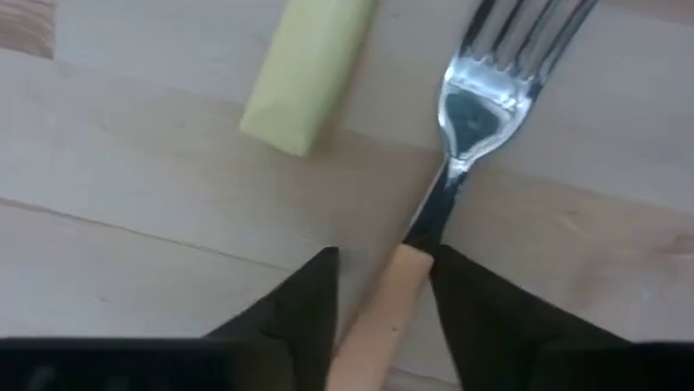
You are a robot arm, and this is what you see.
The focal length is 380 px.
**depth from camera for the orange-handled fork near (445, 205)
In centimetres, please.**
10.5 centimetres

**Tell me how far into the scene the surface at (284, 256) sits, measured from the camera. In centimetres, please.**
11.3 centimetres

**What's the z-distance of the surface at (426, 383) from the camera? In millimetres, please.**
120 millimetres

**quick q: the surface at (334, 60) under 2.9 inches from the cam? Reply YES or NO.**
NO

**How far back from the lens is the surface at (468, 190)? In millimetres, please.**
106 millimetres

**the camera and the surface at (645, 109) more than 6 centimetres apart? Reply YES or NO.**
YES

